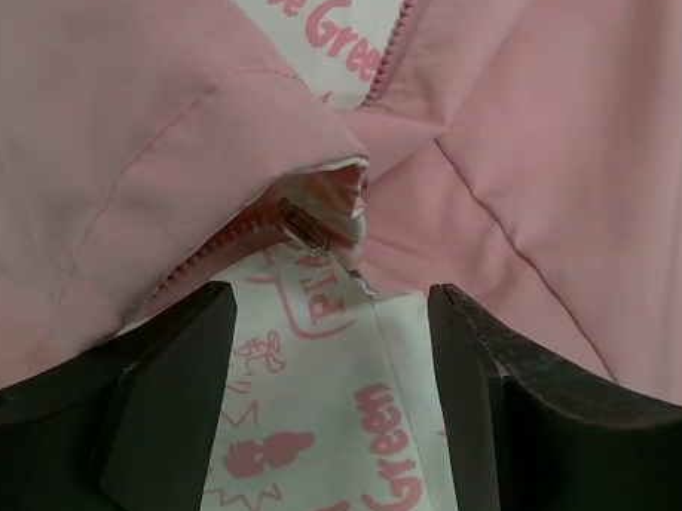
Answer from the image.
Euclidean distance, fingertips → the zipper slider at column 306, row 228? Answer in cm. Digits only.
2.2

